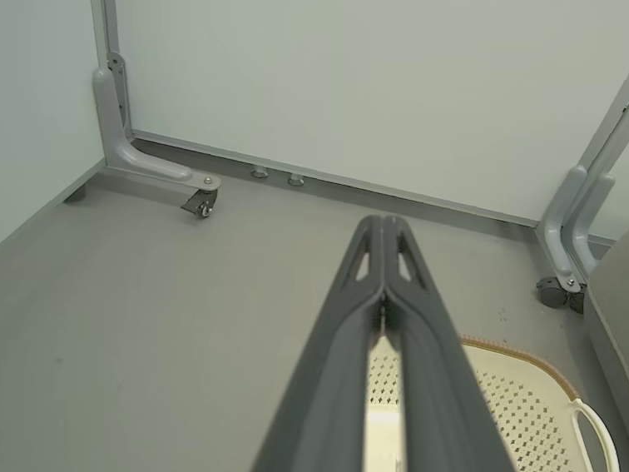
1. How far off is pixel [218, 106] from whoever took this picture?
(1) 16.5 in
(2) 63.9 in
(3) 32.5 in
(3)
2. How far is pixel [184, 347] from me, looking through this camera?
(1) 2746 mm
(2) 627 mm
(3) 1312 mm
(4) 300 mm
(2)
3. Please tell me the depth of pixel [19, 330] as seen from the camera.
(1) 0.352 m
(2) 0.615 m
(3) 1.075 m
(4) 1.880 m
(2)
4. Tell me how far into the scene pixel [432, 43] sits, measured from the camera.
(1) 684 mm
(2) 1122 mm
(1)
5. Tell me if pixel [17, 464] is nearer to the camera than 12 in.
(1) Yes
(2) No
(2)
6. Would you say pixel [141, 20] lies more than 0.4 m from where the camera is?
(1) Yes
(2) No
(1)
